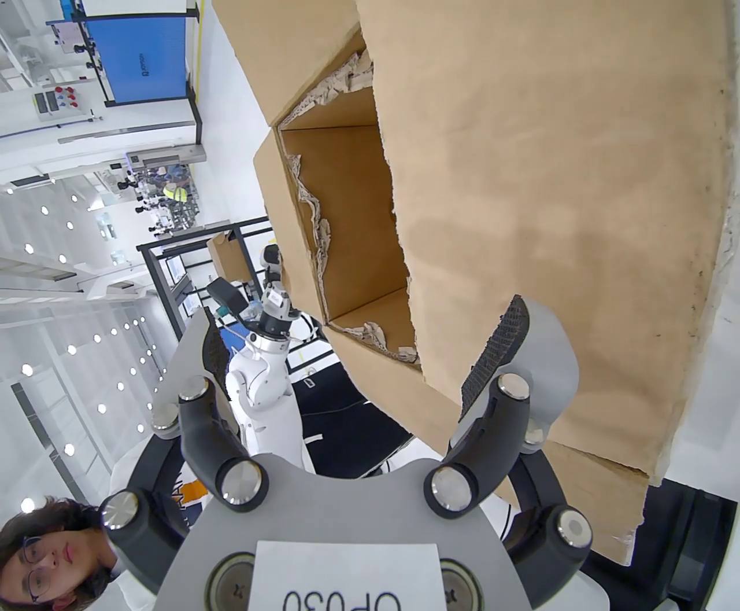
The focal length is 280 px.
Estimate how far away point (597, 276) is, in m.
0.102
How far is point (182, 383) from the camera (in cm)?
8.2
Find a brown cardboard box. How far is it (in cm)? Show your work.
Pixel: (227, 255)
Edges: (219, 234), (236, 281)
Apparent size = sqrt((236 - 219)^2 + (281 - 234)^2) = 50 px
True size: about 21.8 cm
Depth = focal length * true size / apparent size = 280 * 21.8 / 50 = 122.1 cm
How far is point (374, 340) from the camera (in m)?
0.283
